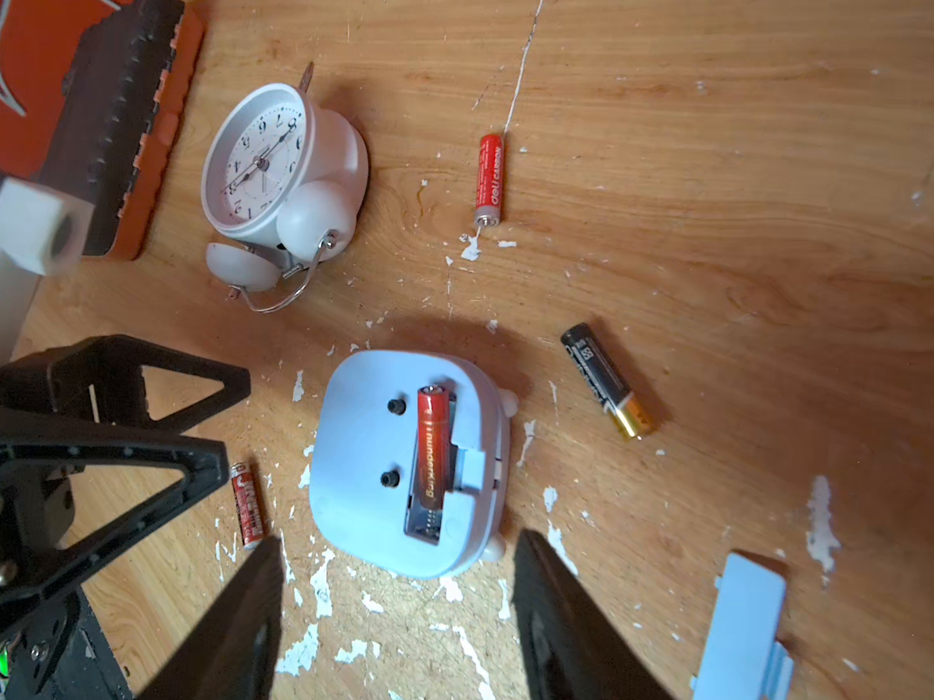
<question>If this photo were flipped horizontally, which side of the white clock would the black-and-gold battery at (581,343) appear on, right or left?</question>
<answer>left</answer>
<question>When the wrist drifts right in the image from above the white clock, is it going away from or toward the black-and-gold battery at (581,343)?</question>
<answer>toward</answer>
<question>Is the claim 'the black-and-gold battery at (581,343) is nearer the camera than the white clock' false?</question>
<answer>no</answer>
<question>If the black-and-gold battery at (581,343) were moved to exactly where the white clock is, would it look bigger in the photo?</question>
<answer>no</answer>
